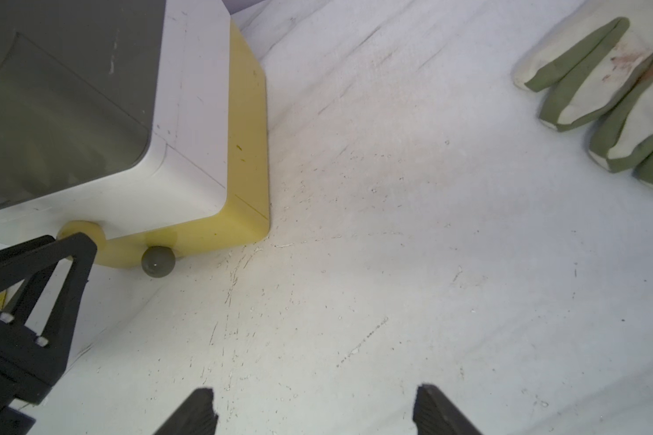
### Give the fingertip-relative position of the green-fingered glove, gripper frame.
right 239 mm, up 94 mm, forward 186 mm

